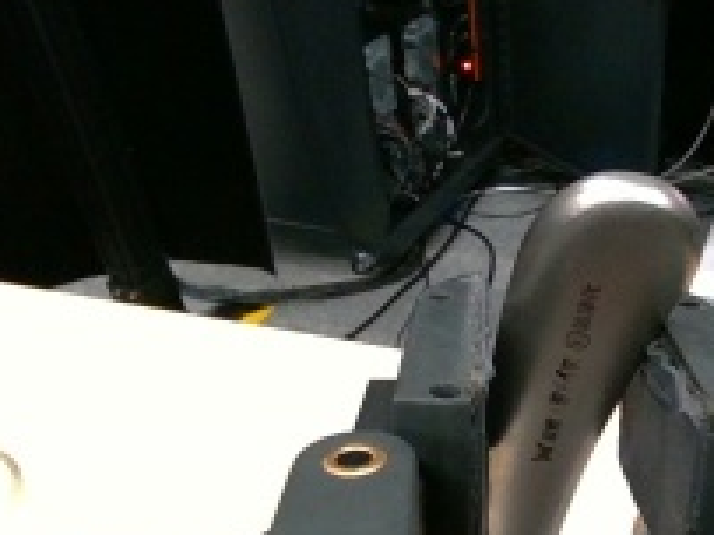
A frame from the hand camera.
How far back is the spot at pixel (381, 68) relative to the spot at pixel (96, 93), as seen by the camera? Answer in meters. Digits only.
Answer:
0.23
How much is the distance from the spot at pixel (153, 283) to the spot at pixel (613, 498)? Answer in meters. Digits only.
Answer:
1.36
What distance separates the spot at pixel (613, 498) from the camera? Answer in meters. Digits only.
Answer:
0.32
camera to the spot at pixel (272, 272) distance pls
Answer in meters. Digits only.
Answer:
1.56
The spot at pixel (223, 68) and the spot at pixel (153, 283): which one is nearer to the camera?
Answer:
spot at pixel (223, 68)
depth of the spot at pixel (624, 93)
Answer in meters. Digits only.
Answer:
1.47
